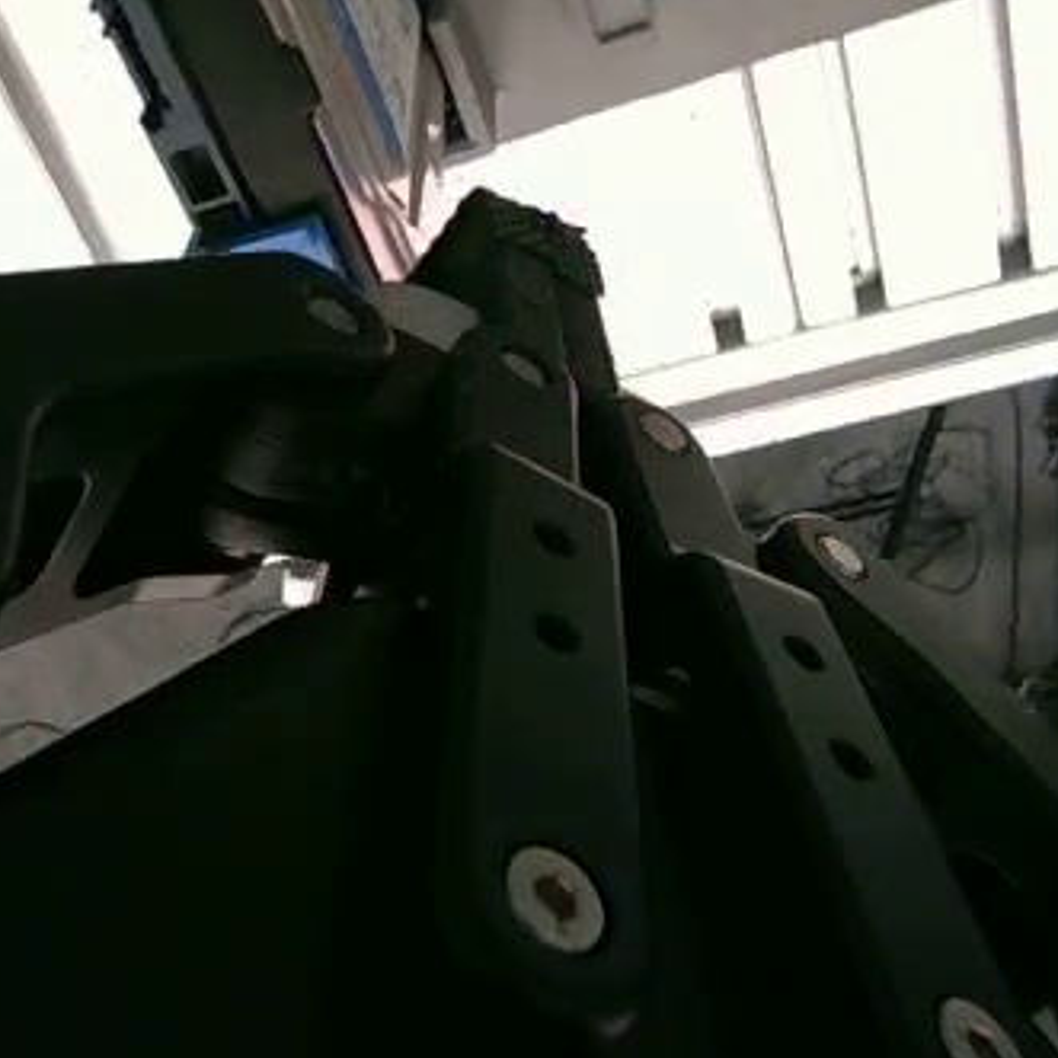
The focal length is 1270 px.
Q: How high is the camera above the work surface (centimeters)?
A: 31.2 cm.
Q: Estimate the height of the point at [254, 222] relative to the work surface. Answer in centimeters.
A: 15.8 cm.
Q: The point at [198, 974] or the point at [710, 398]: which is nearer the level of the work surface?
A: The point at [710, 398].
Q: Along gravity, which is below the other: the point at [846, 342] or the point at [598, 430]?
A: The point at [846, 342].
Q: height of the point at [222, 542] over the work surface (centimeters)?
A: 23.1 cm.
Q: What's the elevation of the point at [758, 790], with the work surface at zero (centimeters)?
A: 25.8 cm.
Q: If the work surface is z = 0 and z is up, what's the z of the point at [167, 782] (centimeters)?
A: 26.7 cm.
